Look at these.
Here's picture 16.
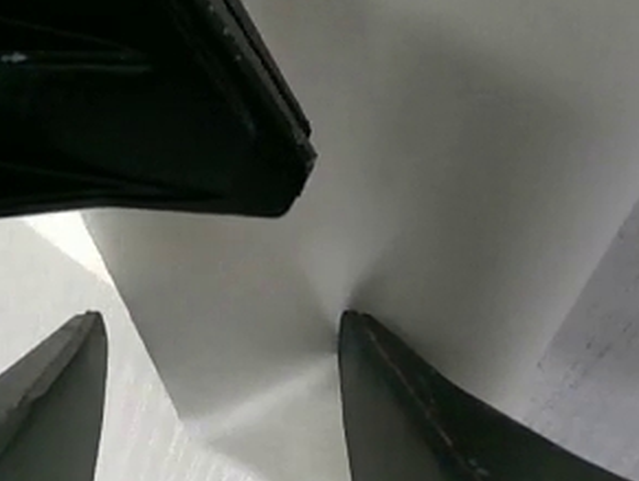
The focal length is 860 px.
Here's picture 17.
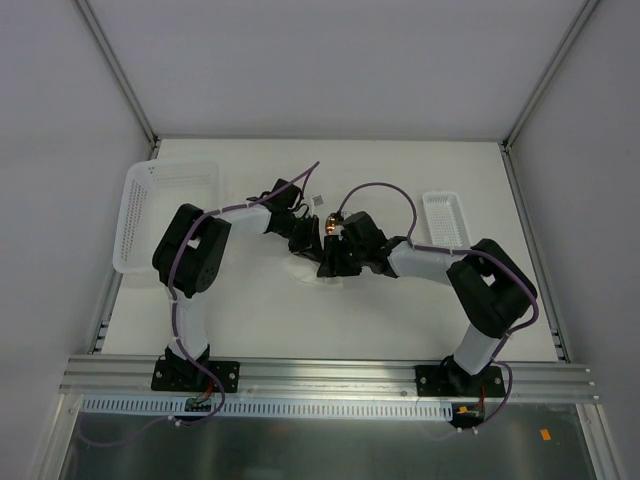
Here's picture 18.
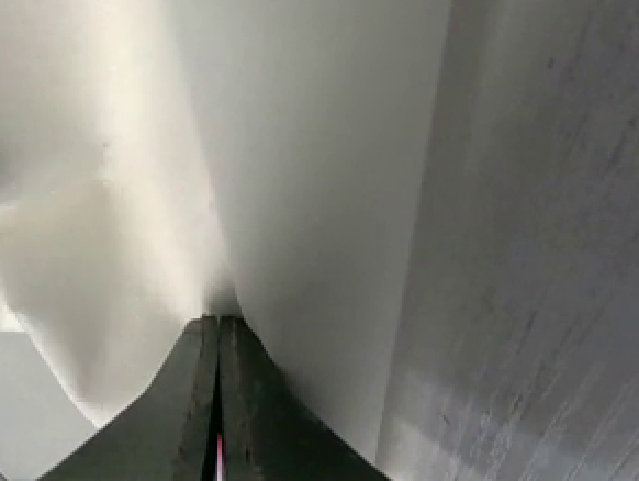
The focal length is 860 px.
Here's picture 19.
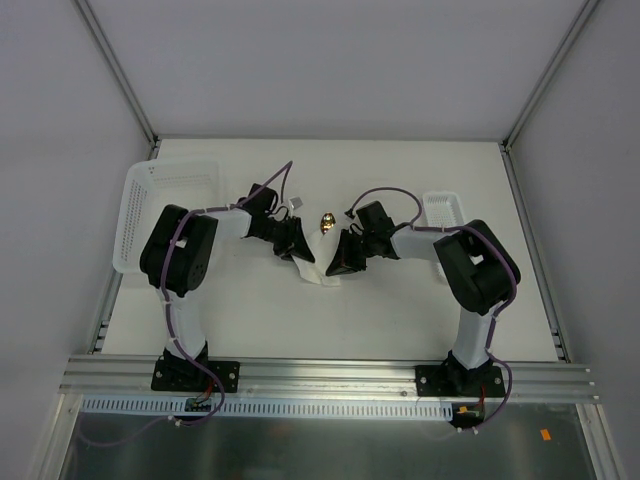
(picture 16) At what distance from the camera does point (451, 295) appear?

About 15.8 centimeters

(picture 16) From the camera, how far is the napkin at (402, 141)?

About 15.6 centimeters

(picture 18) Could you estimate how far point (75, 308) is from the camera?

About 16.3 centimeters

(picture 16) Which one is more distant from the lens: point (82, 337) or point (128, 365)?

Point (128, 365)

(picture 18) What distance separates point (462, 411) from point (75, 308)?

About 7.6 centimeters

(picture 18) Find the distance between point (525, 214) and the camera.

About 10.5 centimeters

